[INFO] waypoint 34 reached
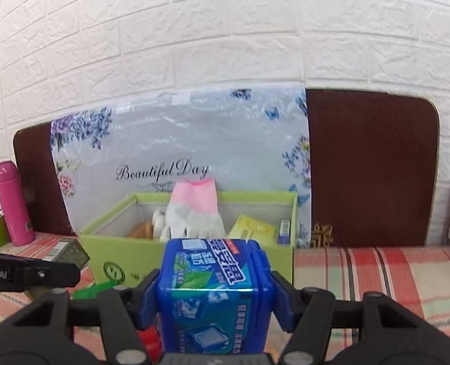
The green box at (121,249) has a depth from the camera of 32.8 cm.
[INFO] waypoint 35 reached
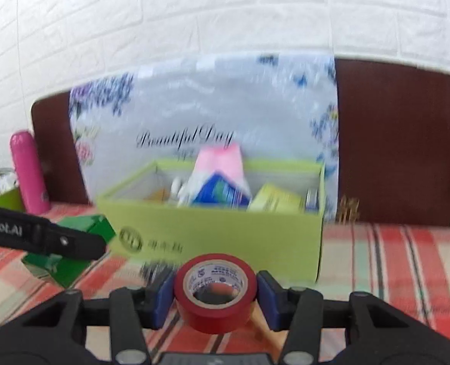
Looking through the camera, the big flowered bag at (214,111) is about 42.4 cm away.
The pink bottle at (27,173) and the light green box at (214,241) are 49.0 cm apart.
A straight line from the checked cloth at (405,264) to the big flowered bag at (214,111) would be 34.1 cm long.
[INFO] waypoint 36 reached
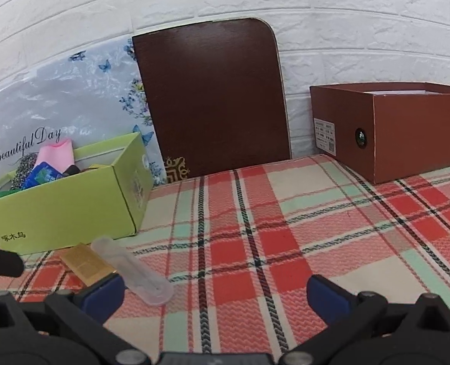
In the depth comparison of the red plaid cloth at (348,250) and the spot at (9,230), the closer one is the red plaid cloth at (348,250).
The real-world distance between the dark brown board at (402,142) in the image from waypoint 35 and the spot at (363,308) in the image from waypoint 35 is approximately 35.9 cm.
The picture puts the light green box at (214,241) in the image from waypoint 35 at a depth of 30.3 cm.
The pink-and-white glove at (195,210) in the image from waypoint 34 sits 41.9 cm from the camera.
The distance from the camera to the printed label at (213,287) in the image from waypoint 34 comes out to 11.0 cm.
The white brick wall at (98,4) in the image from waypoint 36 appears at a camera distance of 37.0 cm.
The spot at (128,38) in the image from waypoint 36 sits 38.4 cm from the camera.
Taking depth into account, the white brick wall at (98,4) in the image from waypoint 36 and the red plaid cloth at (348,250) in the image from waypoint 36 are 49.3 cm apart.
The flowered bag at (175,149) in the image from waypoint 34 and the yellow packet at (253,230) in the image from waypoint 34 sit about 17.9 cm from each other.
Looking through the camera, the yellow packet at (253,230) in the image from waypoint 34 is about 38.8 cm away.
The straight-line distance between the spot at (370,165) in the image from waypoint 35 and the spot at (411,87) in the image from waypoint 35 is 13.5 cm.
